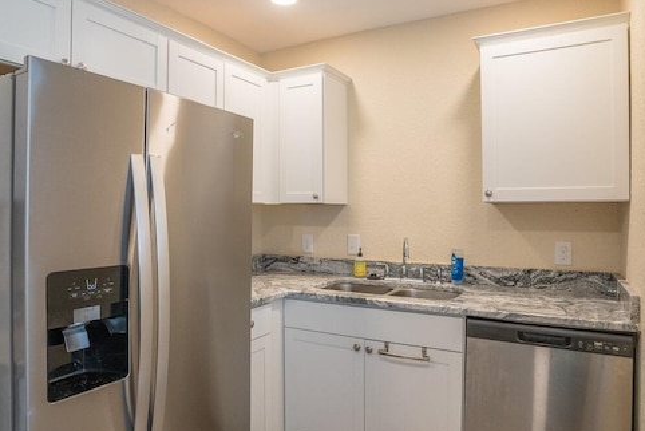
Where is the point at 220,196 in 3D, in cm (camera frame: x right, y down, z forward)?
(-37, -7, 161)

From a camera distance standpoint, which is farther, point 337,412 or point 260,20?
point 260,20

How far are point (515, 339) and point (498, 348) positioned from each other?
0.27 ft

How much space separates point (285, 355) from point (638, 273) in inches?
65.0

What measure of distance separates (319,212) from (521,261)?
1323 mm

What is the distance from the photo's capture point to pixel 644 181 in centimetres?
163

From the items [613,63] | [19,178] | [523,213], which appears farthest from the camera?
[523,213]

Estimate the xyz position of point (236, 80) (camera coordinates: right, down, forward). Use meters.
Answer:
(-0.50, -0.78, 2.62)

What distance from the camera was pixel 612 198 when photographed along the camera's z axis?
1.97m

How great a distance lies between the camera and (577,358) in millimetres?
1706

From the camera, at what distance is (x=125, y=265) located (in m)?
1.28

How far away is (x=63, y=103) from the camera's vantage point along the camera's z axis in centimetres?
115

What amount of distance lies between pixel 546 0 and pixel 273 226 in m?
2.16

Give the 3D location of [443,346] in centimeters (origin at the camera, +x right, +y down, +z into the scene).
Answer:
(55, 60, 198)

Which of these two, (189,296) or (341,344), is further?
(341,344)

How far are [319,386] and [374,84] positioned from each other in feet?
6.16

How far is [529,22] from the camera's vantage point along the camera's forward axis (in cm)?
249

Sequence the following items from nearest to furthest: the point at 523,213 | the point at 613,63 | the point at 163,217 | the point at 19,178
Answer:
the point at 19,178
the point at 163,217
the point at 613,63
the point at 523,213

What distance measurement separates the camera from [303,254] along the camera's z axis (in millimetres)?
3153

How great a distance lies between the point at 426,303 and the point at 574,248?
0.92m

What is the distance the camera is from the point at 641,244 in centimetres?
163

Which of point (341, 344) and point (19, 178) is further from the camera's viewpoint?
point (341, 344)

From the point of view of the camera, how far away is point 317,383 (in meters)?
2.27
